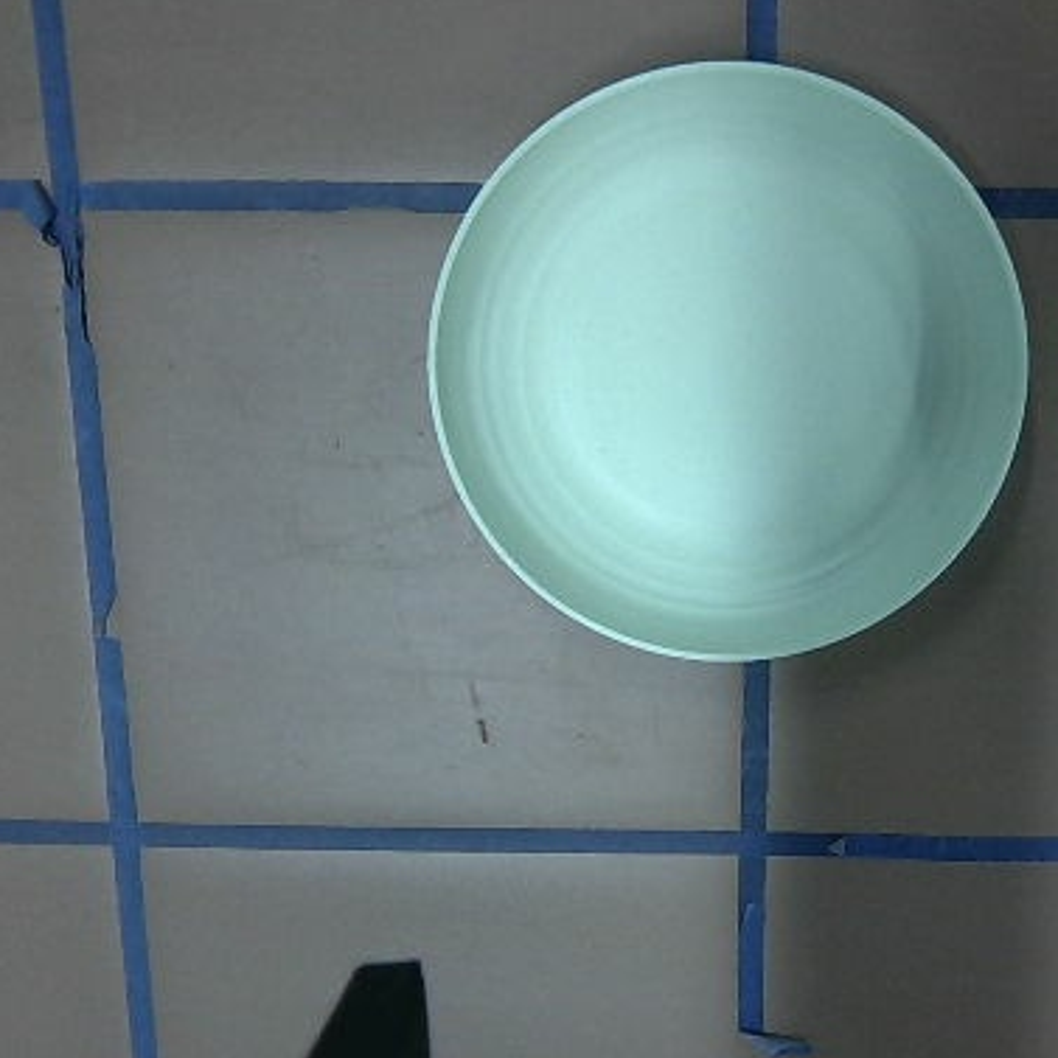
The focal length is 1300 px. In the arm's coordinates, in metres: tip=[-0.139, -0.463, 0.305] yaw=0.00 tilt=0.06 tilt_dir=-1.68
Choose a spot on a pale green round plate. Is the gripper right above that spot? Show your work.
Pale green round plate: at (728, 340)
Spot straight below the gripper: (760, 535)
Gap right in the image: about -0.010 m
Gap up in the image: about 0.070 m
Image right, in the arm's axes = (cos(yaw), sin(yaw)) = (cos(0.00), sin(0.00)) = (1.000, 0.000)
Image up, in the arm's axes = (-sin(yaw), cos(yaw)) = (0.000, 1.000)
Move = gap right * image right + gap up * image up = -0.010 * (1.000, 0.000) + 0.070 * (0.000, 1.000) = (-0.010, 0.070) m
Target = tip + move = (-0.139, -0.463) + (-0.010, 0.070) = (-0.149, -0.393) m
Distance to move = sqrt((-0.010)^2 + 0.070^2) = 0.071 m
Lined up (within 0.02 m)? 0.071 >= 0.02, so no
